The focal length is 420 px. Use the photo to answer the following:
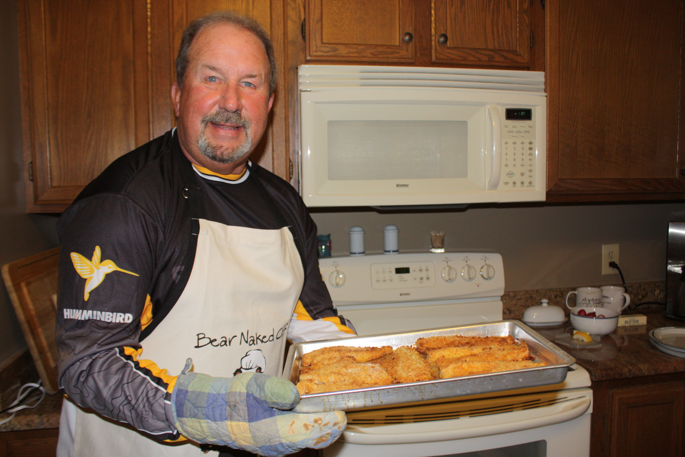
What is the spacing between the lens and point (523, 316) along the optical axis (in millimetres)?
2055

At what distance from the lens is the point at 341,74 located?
1.55m

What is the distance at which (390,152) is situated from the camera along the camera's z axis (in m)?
1.61

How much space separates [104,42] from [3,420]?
51.1 inches

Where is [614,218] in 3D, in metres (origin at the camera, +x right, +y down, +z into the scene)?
(1.51, -0.05, 2.34)

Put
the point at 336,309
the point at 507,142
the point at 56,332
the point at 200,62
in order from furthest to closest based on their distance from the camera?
the point at 507,142 > the point at 336,309 > the point at 200,62 > the point at 56,332

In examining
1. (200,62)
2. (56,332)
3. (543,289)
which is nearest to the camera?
(56,332)

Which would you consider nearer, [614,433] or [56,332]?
[56,332]

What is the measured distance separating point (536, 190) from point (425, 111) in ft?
1.86

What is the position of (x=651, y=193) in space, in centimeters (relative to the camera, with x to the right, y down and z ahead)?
(141, -16, 192)

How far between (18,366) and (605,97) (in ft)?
8.21

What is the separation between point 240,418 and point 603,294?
6.52 feet

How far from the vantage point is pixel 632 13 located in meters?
1.82

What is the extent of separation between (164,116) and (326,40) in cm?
68

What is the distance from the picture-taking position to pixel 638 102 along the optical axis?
6.03ft

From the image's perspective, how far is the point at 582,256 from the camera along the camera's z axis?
231cm

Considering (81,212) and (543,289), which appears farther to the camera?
(543,289)

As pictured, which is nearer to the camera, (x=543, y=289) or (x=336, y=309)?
(x=336, y=309)

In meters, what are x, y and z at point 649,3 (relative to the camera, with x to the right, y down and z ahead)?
(1.34, -0.98, 1.84)

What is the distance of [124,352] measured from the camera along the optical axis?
84 cm

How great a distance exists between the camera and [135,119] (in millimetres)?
1570

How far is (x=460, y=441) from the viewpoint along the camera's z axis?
4.16 ft

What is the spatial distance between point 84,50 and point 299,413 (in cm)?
151
